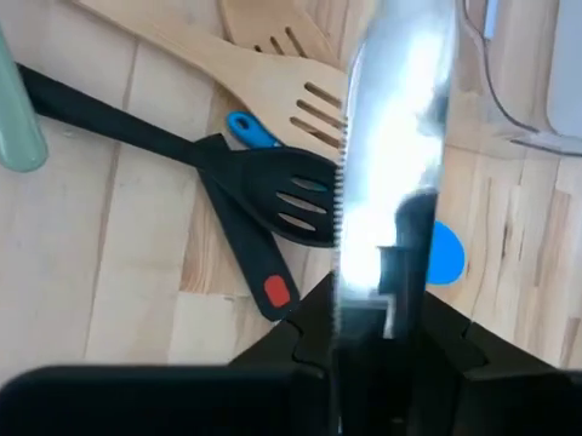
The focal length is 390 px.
How far off is point column 422, row 26 from whoever took this picture?
[1] 6.6 cm
[2] 11.4 cm
[3] 20.0 cm
Answer:
[1] 6.6 cm
Compute the norm of the vector from point column 517, row 339 to point column 406, row 168.
[1] 34.4 cm
[2] 59.5 cm
Answer:
[1] 34.4 cm
Which has the larger distance to the camera, point column 406, row 168 or point column 255, row 314?
[1] point column 406, row 168
[2] point column 255, row 314
Answer:
[2] point column 255, row 314
Report the depth value at point column 258, row 280.
[1] 23.9 cm
[2] 172.9 cm
[3] 89.4 cm
[4] 46.3 cm
Answer:
[1] 23.9 cm
